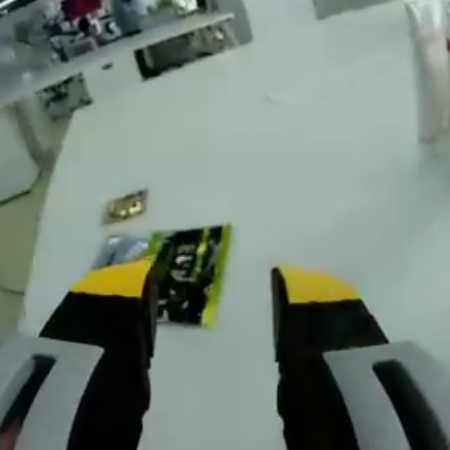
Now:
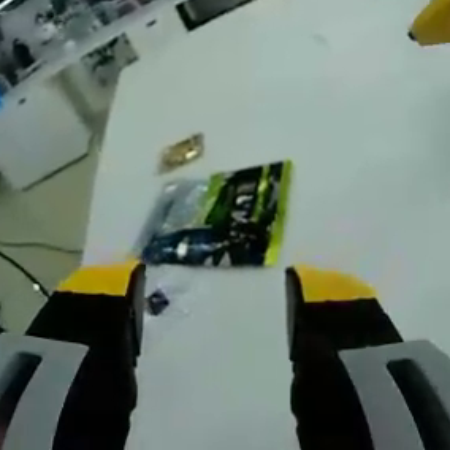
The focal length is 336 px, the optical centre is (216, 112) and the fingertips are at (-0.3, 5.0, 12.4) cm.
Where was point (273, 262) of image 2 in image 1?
[209, 321]
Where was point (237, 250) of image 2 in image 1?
[175, 308]
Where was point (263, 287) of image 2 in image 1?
[200, 344]
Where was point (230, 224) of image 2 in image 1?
[169, 282]
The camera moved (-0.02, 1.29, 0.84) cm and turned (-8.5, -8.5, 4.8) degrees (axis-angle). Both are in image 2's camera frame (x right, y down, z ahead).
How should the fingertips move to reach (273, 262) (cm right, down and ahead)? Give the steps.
Same point in image 1: (209, 321)
Lens distortion: too large to triangulate
Depth by eye ≈ 24.2 cm
Right of the camera ≈ 4.4 cm
Down from the camera ≈ 11.7 cm
From the fingertips = (right, down, depth) − fingertips = (4.4, 11.7, 24.2) − (-0.3, 5.0, 12.4) = (4.7, 6.7, 11.8) cm
Between the fingers? no
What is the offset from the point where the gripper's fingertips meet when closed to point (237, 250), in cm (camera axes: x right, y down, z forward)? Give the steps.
Same point in image 1: (175, 308)
Lens distortion: too large to triangulate
Depth by eye ≈ 26.7 cm
Right of the camera ≈ 1.7 cm
Down from the camera ≈ 11.7 cm
From the fingertips = (right, down, depth) − fingertips = (1.7, 11.7, 26.7) − (-0.3, 5.0, 12.4) = (2.0, 6.7, 14.3) cm
Between the fingers? no
